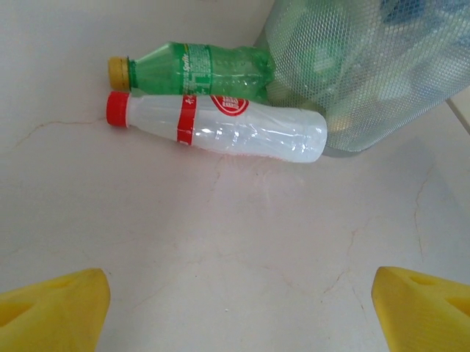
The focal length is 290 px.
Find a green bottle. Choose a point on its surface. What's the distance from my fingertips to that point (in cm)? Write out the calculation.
Where the fingertips would meet: pixel (240, 282), depth ≈ 9.4 cm
Green bottle: pixel (205, 67), depth ≈ 26.8 cm
Ahead = object depth − fingertip depth = 26.8 − 9.4 = 17.4 cm
Right of the fingertips ≈ -2.9 cm
Down from the fingertips ≈ -13.5 cm
Total distance = √(ahead² + right² + down²) = √(17.4² + (-2.9)² + (-13.5)²) = 22.2 cm
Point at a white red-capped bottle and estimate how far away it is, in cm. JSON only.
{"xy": [235, 132], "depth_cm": 25.9}
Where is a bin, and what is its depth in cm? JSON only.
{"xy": [368, 73], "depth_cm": 25.7}
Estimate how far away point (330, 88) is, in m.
0.282
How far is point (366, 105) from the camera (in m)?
0.287
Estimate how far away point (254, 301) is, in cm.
23.8
